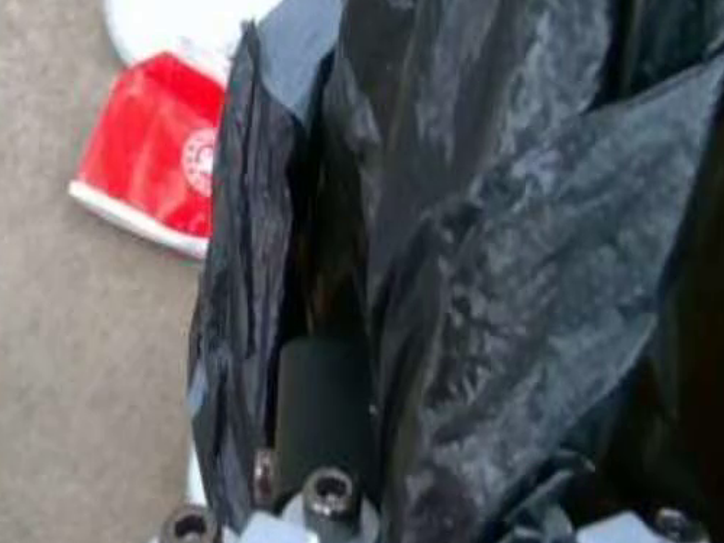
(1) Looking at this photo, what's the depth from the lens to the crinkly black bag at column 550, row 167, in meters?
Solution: It's 0.087 meters away.
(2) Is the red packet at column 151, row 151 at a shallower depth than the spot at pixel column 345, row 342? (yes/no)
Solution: No.
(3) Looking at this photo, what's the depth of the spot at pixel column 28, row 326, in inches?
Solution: Looks like 17.0 inches.
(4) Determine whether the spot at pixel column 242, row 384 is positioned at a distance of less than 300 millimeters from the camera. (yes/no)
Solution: Yes.
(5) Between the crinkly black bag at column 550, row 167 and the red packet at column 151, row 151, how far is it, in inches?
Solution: About 16.4 inches.
